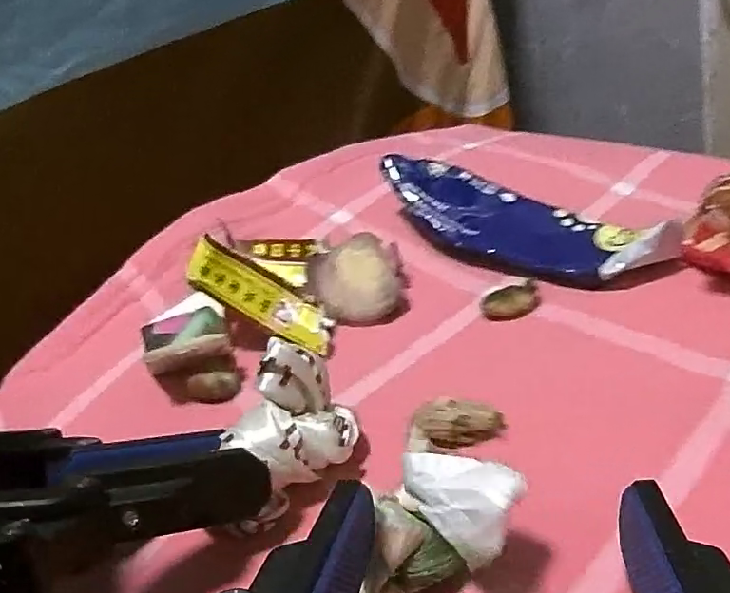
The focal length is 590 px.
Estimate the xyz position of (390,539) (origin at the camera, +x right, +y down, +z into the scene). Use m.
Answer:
(0.004, 0.050, 0.114)

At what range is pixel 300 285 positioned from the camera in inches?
9.41

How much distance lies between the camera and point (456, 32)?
1.722 feet

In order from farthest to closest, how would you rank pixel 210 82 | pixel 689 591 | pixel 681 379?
pixel 210 82 > pixel 681 379 > pixel 689 591

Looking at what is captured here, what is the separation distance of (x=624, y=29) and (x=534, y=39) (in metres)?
0.117

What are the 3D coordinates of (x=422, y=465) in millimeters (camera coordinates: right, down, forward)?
(11, 35, 117)

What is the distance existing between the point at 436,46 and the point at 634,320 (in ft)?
1.334

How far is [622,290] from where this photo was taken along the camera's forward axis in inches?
8.28

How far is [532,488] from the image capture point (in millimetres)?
143

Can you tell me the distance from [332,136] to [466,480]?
40.2 centimetres

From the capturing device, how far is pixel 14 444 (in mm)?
159

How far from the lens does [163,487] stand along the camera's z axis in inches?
4.94

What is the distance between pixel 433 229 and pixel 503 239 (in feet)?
0.107

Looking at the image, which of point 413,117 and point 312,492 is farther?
point 413,117

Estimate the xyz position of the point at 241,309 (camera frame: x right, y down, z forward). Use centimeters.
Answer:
(-4.9, 0.5, 23.0)

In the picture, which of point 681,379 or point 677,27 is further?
point 677,27

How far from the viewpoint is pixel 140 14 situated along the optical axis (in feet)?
1.036

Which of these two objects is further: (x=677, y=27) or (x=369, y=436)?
(x=677, y=27)

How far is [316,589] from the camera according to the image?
0.269 feet

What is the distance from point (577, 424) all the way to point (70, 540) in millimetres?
136

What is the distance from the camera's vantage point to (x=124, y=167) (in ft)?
1.132

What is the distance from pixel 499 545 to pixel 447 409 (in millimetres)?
69

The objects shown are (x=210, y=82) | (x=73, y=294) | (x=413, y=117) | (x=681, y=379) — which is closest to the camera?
(x=681, y=379)
